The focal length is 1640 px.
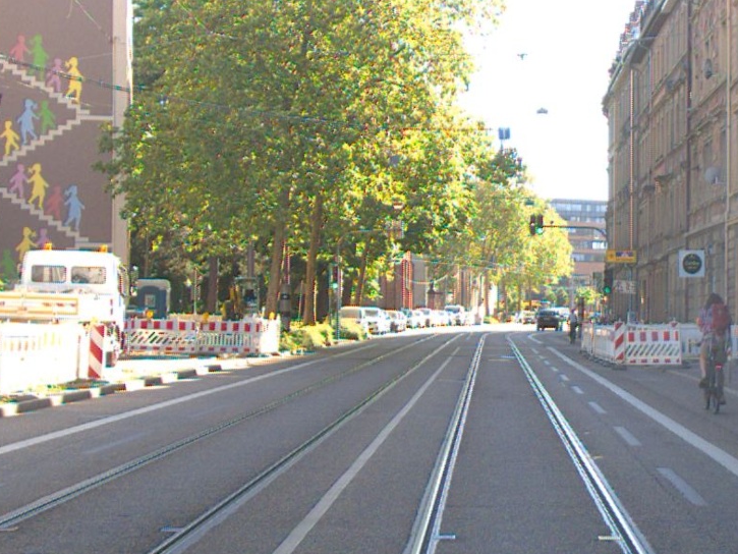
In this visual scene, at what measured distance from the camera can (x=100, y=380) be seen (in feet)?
108

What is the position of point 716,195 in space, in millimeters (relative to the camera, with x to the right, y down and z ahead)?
(11846, -2689, 55460)

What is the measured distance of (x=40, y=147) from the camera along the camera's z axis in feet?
191

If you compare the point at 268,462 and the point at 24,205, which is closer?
the point at 268,462

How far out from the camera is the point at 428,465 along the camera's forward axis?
53.8ft

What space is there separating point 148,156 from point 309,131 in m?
5.68

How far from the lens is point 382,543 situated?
1097cm

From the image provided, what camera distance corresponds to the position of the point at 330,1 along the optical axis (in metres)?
53.9

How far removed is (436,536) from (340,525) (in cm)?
69

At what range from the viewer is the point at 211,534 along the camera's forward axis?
11304mm

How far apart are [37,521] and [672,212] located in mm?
58473

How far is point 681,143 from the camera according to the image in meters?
66.5

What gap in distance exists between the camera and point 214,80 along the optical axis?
169 ft

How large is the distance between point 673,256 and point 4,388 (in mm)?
46097

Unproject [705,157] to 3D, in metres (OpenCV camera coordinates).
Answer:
(12.19, -4.15, 58.80)

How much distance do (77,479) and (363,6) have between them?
41.3 m

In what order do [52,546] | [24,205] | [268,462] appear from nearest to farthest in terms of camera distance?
1. [52,546]
2. [268,462]
3. [24,205]

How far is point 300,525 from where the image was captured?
1170 cm

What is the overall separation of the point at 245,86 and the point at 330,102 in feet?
12.1

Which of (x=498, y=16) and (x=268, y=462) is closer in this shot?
(x=268, y=462)

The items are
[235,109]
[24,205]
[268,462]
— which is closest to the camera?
[268,462]

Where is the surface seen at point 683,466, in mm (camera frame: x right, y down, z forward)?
(3166, 1820, 16319)
